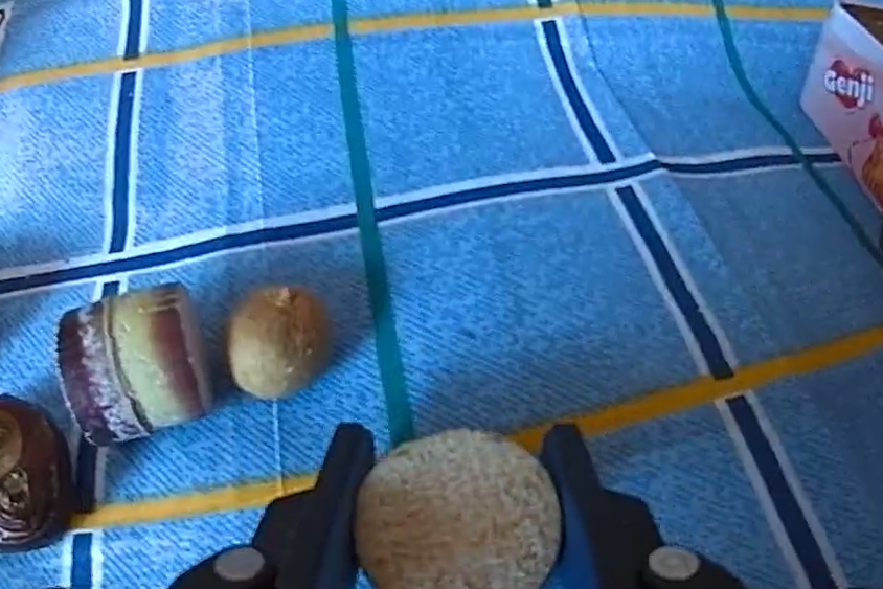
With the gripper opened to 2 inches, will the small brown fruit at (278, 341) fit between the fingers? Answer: yes
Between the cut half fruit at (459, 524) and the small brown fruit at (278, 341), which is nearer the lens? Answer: the cut half fruit
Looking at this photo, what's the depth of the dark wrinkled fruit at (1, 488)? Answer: 4.2 inches
